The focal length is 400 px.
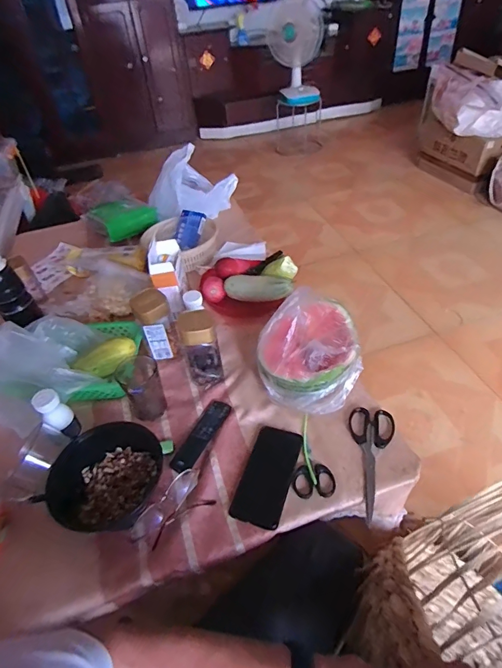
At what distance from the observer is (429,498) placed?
1.06m

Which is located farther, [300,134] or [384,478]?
[300,134]

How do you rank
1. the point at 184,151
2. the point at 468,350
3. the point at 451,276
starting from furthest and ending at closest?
the point at 451,276, the point at 468,350, the point at 184,151

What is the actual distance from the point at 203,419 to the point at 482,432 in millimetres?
865

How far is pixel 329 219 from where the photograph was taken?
78.62 inches

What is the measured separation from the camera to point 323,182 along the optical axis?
214.8 centimetres

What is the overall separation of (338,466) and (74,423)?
1.508 feet

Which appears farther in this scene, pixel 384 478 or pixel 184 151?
pixel 184 151

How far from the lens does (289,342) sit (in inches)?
26.13

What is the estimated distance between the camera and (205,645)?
0.36 metres

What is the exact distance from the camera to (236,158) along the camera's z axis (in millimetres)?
2469

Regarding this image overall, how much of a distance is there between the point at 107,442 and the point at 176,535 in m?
0.18

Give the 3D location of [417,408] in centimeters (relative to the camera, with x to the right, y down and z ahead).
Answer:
(48.8, 22.0, 116.8)

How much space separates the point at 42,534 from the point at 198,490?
0.22m

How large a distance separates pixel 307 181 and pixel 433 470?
1641mm

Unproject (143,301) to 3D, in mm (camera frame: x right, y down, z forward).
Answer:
(-210, -64, 780)

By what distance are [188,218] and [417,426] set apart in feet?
2.86

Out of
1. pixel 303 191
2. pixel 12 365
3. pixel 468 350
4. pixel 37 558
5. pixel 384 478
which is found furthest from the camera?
pixel 303 191

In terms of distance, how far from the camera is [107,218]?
1196 mm

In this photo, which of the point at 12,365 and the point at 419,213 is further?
the point at 419,213

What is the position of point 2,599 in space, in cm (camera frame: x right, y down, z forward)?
(-32.6, 34.8, 52.2)

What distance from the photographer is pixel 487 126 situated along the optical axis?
1928mm

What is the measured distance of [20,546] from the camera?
0.56 meters
